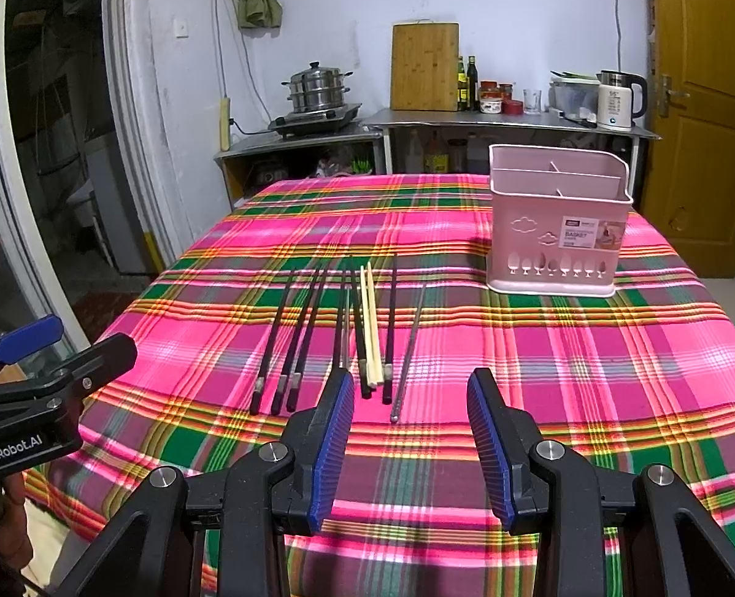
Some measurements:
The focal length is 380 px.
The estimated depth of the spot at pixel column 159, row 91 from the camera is 110.4 cm.
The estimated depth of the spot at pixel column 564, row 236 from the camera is 33.6 cm.
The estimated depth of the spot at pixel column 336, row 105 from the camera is 148.8 cm.
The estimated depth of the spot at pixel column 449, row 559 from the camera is 17.7 cm.
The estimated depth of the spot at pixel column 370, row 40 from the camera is 153.1 cm.
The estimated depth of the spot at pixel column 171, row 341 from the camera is 38.9 cm.
